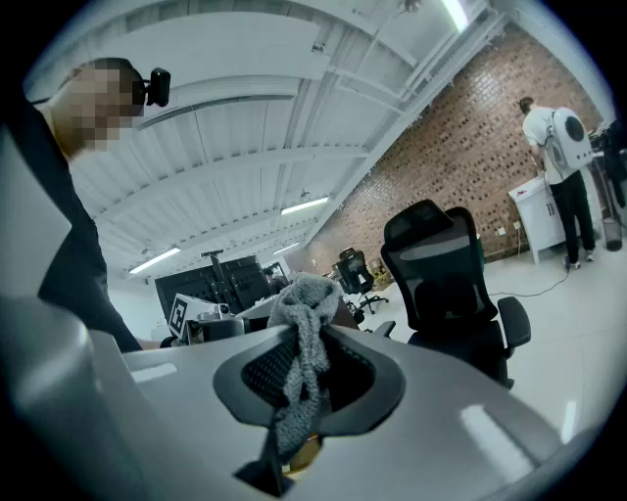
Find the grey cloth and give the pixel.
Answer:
(299, 357)

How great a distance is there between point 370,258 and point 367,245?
1.228ft

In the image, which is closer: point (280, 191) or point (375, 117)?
point (375, 117)

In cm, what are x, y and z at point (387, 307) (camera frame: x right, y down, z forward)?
(125.5, 98.8, 232.1)

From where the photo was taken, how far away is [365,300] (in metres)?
2.717

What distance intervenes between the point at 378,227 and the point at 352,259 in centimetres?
126.0

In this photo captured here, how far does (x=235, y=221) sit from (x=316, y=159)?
7.000 feet

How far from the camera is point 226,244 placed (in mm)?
3715

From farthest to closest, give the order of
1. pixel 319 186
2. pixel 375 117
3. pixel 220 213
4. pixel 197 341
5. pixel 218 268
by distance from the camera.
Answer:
pixel 319 186 → pixel 220 213 → pixel 375 117 → pixel 218 268 → pixel 197 341

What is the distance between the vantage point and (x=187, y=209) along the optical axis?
1.920 metres

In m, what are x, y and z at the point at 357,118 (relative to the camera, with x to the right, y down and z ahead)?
(0.660, -2.068, 1.815)

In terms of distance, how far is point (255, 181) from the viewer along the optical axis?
223.0 centimetres

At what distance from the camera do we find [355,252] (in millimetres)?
2525

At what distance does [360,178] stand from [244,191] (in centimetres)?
240.7

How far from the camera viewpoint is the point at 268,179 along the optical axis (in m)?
2.344

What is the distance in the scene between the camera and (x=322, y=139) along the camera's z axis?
6.648ft

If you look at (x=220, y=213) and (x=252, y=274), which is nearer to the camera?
(x=252, y=274)

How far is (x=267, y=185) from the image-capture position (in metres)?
2.471
